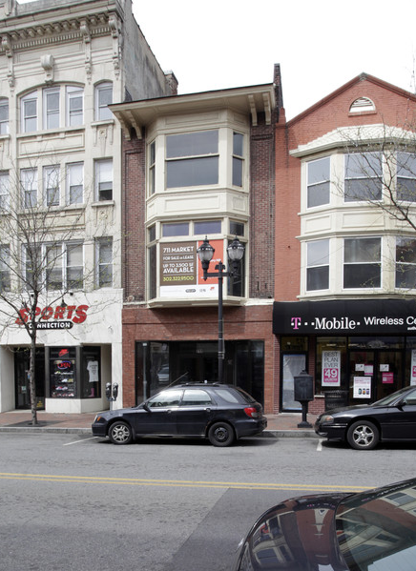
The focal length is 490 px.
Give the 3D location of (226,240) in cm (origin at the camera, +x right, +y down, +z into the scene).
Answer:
(61, -147, 1599)

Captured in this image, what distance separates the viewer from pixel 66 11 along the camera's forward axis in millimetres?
17957

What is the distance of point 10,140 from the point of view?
18912mm

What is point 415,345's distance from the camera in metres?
15.3

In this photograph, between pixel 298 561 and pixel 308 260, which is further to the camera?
pixel 308 260

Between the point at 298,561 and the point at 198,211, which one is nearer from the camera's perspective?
the point at 298,561

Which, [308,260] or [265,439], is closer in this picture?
[265,439]

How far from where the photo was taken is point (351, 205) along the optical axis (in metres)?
15.3

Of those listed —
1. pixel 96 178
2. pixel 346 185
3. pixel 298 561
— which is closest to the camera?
pixel 298 561

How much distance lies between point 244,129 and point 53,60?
26.5 feet

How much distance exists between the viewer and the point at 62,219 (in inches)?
711

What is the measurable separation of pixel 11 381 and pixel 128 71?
1285cm

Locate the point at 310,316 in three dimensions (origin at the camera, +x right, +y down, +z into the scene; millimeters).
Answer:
(3175, 945, 15214)

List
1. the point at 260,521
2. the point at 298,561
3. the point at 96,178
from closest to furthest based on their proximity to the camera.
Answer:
1. the point at 298,561
2. the point at 260,521
3. the point at 96,178

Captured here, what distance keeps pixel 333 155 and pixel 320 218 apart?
203 centimetres

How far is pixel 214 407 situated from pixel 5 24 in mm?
16976

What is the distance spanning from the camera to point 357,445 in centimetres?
1008

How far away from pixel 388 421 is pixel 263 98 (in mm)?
10860

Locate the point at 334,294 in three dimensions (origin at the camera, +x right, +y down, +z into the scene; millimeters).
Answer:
(3941, 267, 15326)

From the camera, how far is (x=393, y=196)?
587 inches

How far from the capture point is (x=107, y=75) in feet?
59.2

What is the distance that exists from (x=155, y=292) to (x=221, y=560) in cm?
1287

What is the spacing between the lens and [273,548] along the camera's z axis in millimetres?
2620
